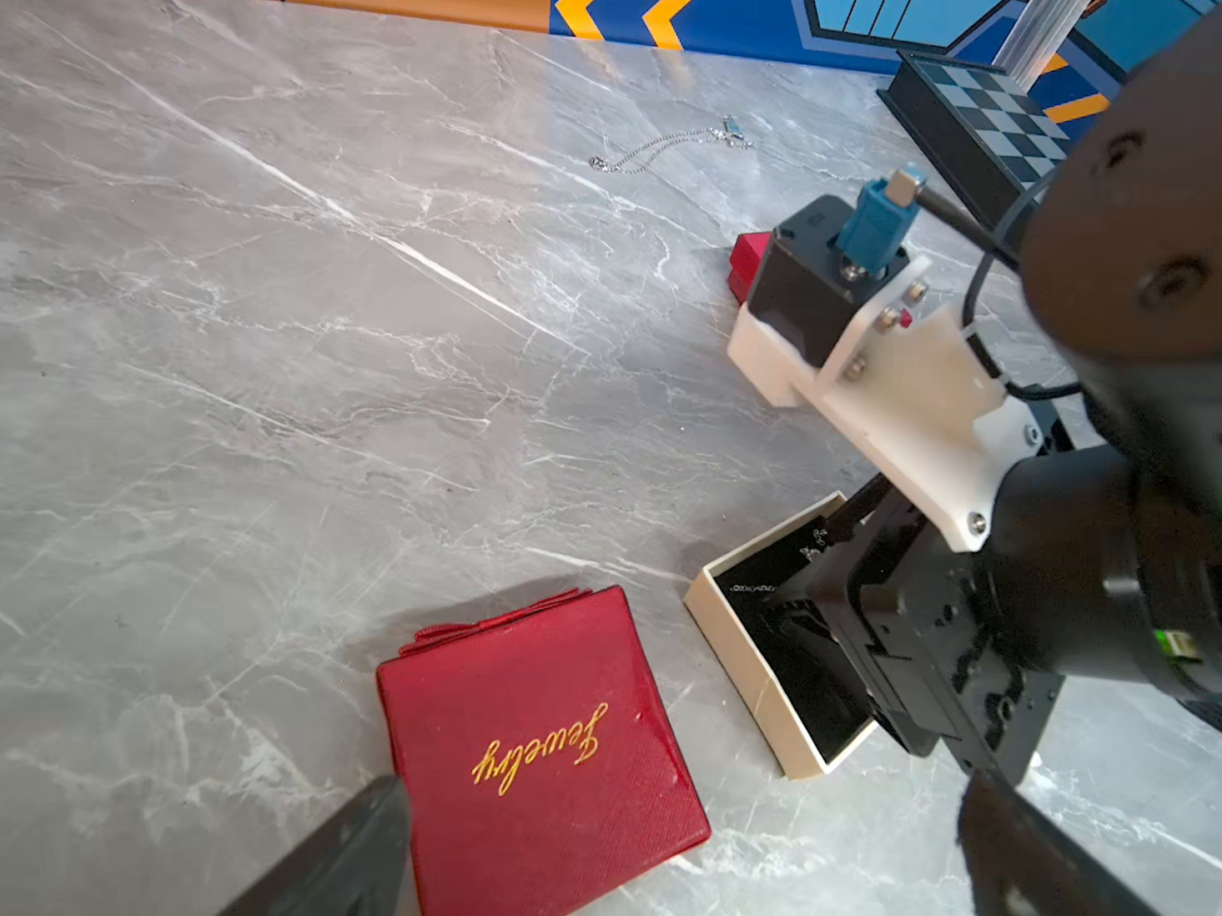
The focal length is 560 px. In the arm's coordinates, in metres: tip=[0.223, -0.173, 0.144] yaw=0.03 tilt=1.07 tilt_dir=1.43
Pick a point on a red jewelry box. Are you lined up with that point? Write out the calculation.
Red jewelry box: at (541, 767)
Going straight down, the gripper lands at: (597, 836)
Offset right in the image ~ -0.018 m
Offset up in the image ~ 0.018 m
Image right, in the arm's axes = (cos(yaw), sin(yaw)) = (cos(0.03), sin(0.03)) = (1.000, 0.030)
Image up, in the arm's axes = (-sin(yaw), cos(yaw)) = (-0.030, 1.000)
Move = offset right * image right + offset up * image up = -0.018 * (1.000, 0.030) + 0.018 * (-0.030, 1.000) = (-0.019, 0.017) m
Goal = tip + move = (0.223, -0.173) + (-0.019, 0.017) = (0.204, -0.156) m
Length of the move = sqrt((-0.019)**2 + 0.017**2) = 0.025 m
Lined up (within 0.02 m)? 0.025 >= 0.02, so no
